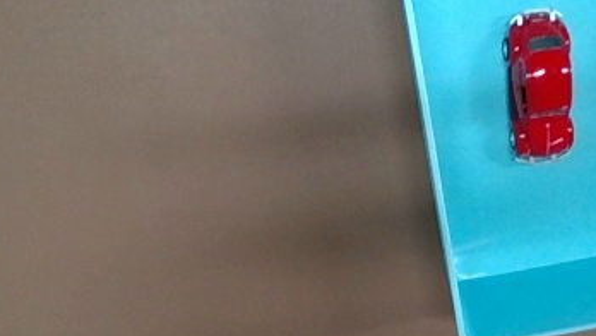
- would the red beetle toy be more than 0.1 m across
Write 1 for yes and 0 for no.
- 0
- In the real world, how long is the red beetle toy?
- Approx. 0.111 m.
